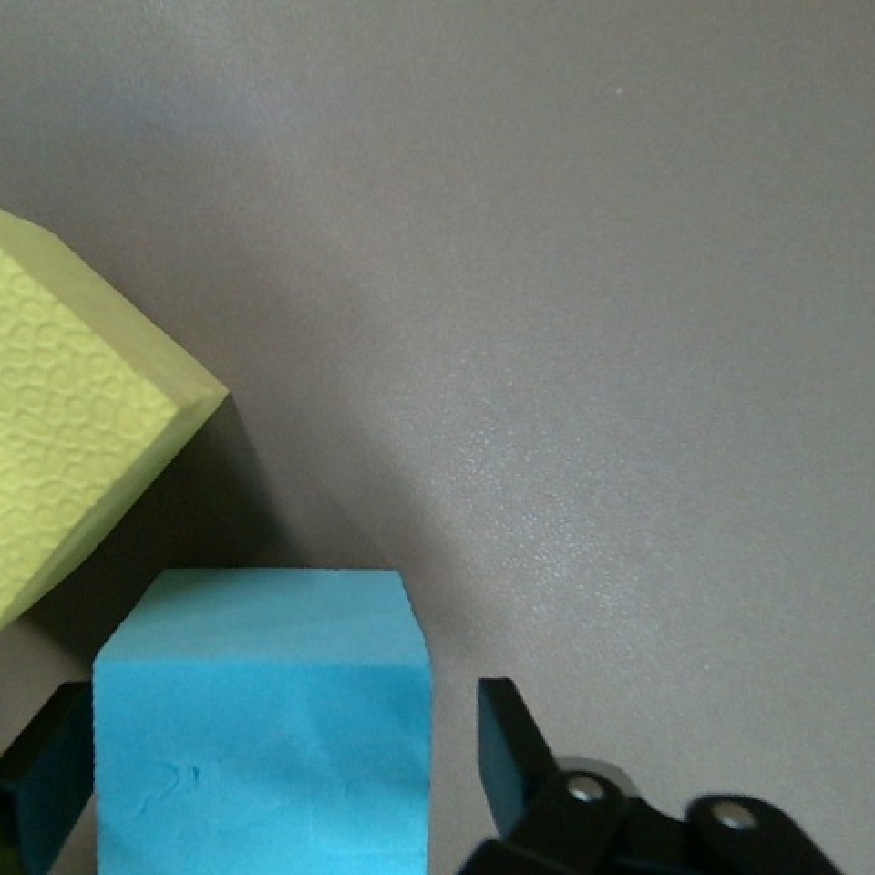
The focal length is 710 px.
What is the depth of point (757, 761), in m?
0.190
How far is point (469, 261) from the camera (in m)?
0.176
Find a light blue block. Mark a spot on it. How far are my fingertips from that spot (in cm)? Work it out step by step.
Where the fingertips would meet: pixel (289, 697), depth ≈ 16.4 cm
Light blue block: pixel (261, 697), depth ≈ 12.2 cm
Forward = object depth - fingertip depth = 12.2 - 16.4 = -4.2 cm
Right of the fingertips ≈ -0.2 cm
Down from the fingertips ≈ -1.5 cm
Straight-line distance = √(forward² + right² + down²) = √((-4.2)² + (-0.2)² + (-1.5)²) = 4.5 cm
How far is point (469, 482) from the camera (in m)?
0.182
